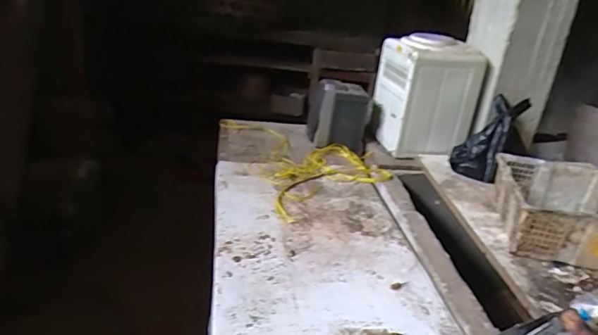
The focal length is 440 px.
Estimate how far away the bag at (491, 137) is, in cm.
158.1
